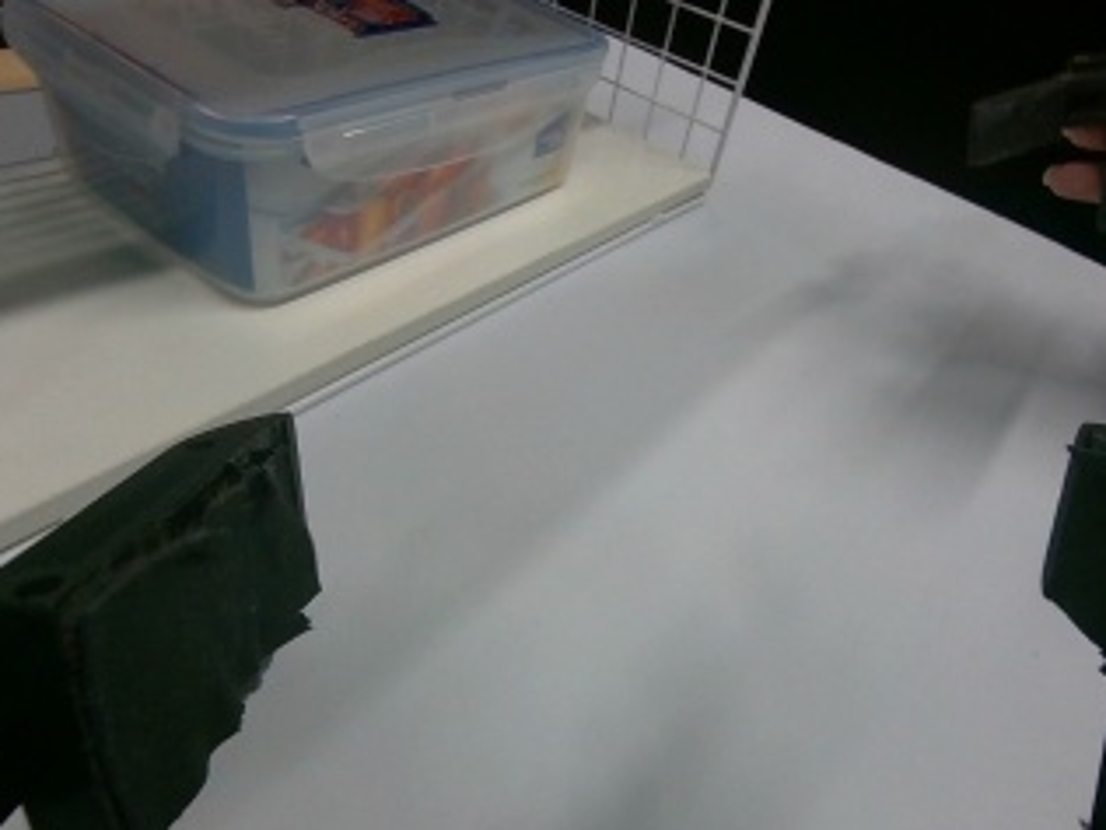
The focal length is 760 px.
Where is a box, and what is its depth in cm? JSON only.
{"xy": [302, 131], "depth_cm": 22.1}
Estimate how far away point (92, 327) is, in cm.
23.2
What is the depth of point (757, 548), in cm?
24.5
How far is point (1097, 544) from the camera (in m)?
0.079
